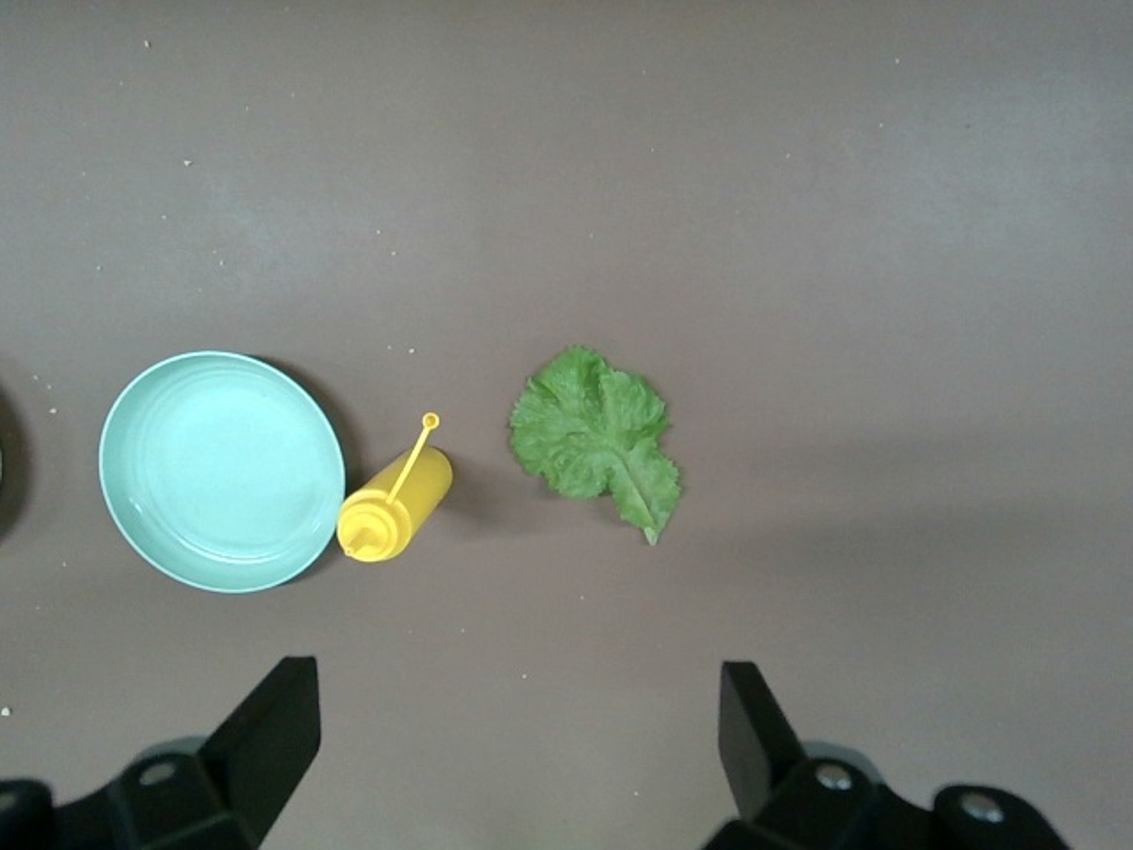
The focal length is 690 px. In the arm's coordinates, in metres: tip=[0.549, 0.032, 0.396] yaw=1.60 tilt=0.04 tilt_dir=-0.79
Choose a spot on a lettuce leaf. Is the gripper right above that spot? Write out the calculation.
Lettuce leaf: pixel (588, 420)
Where the gripper would land: (566, 433)
Gap right in the picture ≈ 0.017 m
Gap up in the picture ≈ 0.010 m
Picture right, in the arm's axes = (cos(yaw), sin(yaw)) = (cos(1.60), sin(1.60)) = (-0.029, 1.000)
Picture up, in the arm's axes = (-sin(yaw), cos(yaw)) = (-1.000, -0.029)
Move = gap right × picture right + gap up × picture up = 0.017 × (-0.029, 1.000) + 0.010 × (-1.000, -0.029) = (-0.010, 0.017) m
New position = tip + move = (0.549, 0.032) + (-0.010, 0.017) = (0.539, 0.049) m
Length of the move = √((-0.010)² + 0.017²) = 0.01972 m
Lined up (within 0.02 m)? 0.01972 < 0.02, so yes
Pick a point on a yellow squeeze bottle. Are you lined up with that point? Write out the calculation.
Yellow squeeze bottle: pixel (383, 514)
Where the gripper would land: (566, 433)
Gap right in the picture ≈ -0.108 m
Gap up in the picture ≈ -0.026 m
Picture right, in the arm's axes = (cos(yaw), sin(yaw)) = (cos(1.60), sin(1.60)) = (-0.029, 1.000)
Picture up, in the arm's axes = (-sin(yaw), cos(yaw)) = (-1.000, -0.029)
Move = gap right × picture right + gap up × picture up = -0.108 × (-0.029, 1.000) + (-0.026) × (-1.000, -0.029) = (0.029, -0.107) m
New position = tip + move = (0.549, 0.032) + (0.029, -0.107) = (0.578, -0.075) m
Length of the move = √(0.029² + (-0.107)²) = 0.111 m
Lined up (within 0.02 m)? 0.111 ≥ 0.02, so no
